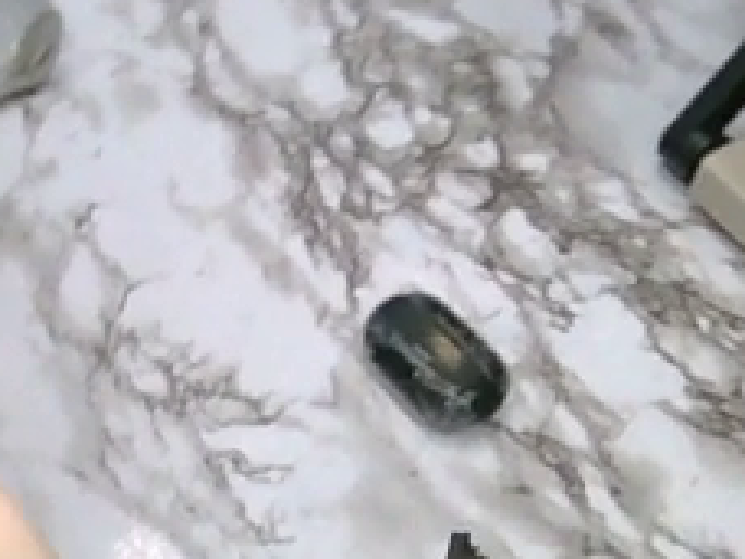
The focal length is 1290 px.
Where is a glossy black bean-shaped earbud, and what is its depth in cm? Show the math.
Pixel: (436, 357)
Edge pixels: (377, 305), (488, 416)
Size in the image = √((488 − 377)² + (416 − 305)²) = 157 px
Physical size ≈ 6.5 cm
Distance from the camera = focal length × physical size / size in the image = 1290 × 6.5 / 157 = 53.4 cm
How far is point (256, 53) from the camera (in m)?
0.65
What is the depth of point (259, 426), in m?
0.53
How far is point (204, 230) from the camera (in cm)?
59.1
